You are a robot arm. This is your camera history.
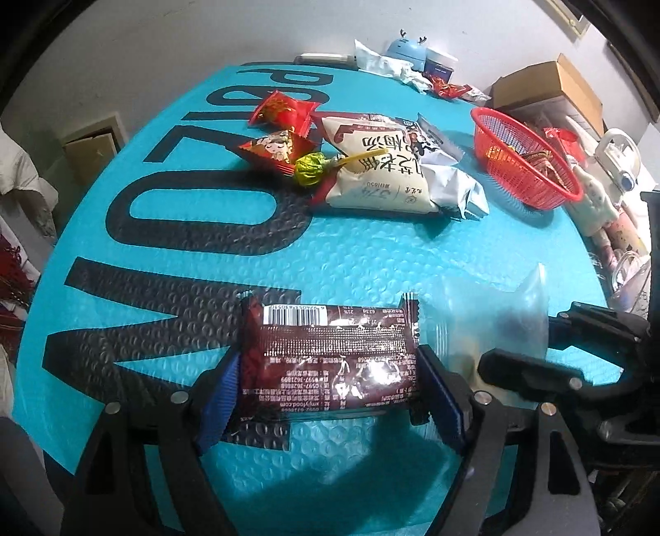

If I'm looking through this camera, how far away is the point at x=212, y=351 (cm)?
11.6 cm
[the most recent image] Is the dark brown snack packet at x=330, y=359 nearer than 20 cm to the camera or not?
Yes
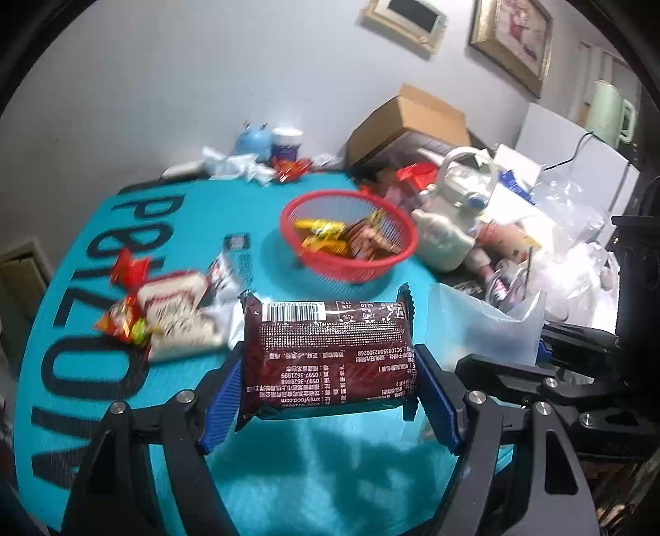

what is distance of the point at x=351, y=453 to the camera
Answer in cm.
17.8 cm
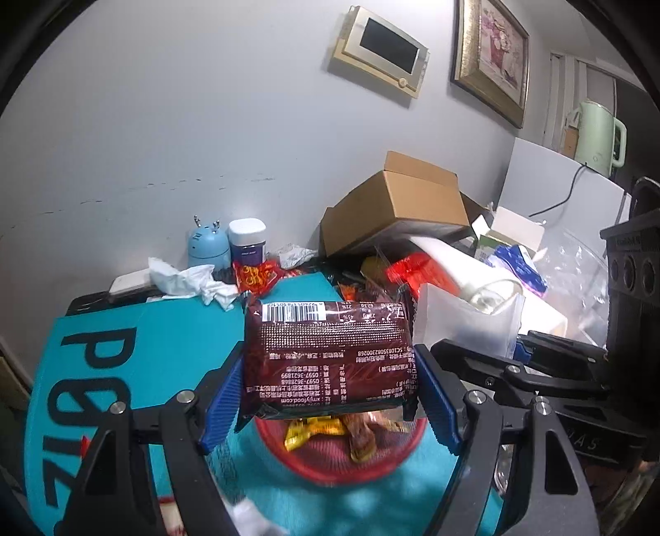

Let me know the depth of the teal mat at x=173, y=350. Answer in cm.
31.1 cm
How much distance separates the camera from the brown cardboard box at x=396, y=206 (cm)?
37.7 cm
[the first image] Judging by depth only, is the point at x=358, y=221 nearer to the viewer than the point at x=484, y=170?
Yes
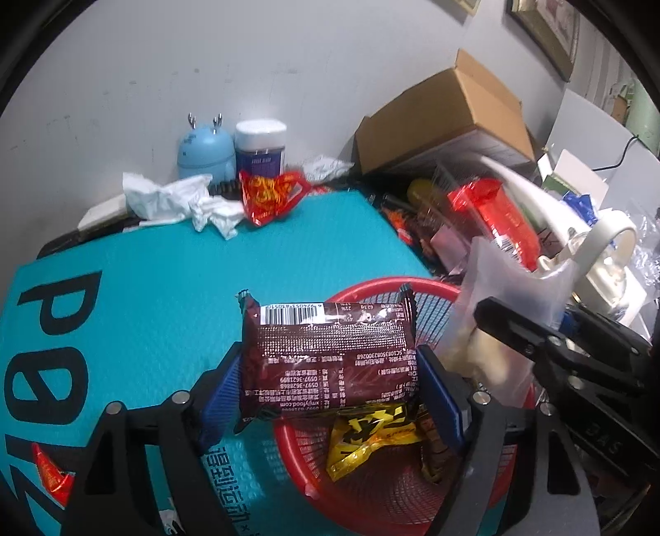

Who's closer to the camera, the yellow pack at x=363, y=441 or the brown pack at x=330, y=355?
The brown pack
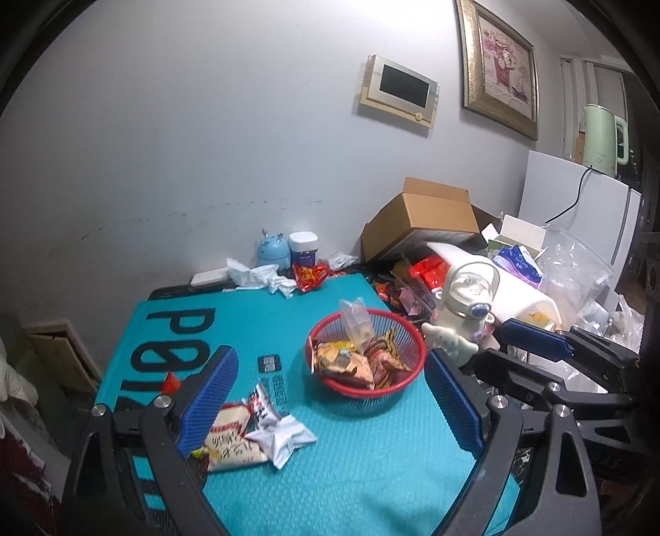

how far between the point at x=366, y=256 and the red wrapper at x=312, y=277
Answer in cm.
19.2 cm
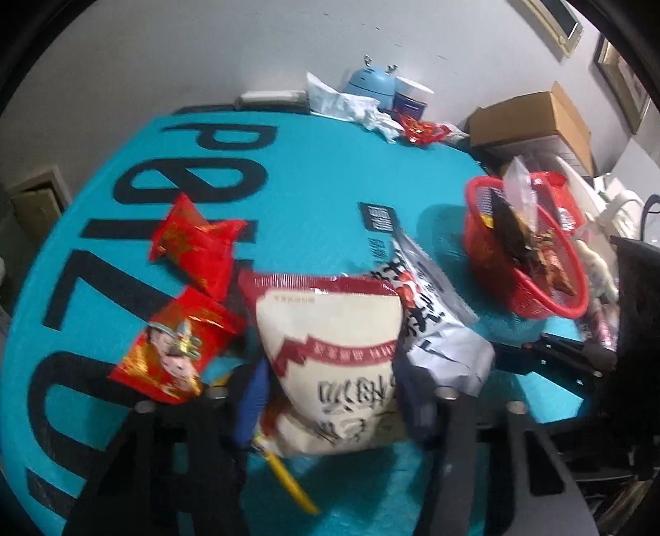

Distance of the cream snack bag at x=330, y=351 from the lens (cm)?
9.4 cm
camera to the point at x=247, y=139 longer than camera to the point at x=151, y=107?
No
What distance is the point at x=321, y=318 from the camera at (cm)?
10.2 cm
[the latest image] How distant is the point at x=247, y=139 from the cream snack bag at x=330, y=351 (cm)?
28.2 cm
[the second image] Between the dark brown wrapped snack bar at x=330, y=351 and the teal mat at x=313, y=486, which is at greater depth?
The teal mat
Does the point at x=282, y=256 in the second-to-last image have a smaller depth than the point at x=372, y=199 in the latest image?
No
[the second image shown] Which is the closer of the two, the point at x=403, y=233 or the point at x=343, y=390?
The point at x=343, y=390
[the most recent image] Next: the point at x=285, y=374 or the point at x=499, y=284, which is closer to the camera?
The point at x=285, y=374
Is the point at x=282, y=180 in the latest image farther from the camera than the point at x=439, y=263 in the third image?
No
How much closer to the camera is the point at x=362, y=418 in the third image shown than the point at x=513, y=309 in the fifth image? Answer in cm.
9.8 cm
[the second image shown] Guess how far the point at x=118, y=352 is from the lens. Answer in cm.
19.3 cm
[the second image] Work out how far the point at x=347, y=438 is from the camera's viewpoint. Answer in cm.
18.9 cm
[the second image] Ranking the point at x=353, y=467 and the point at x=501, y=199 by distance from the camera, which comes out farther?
The point at x=501, y=199
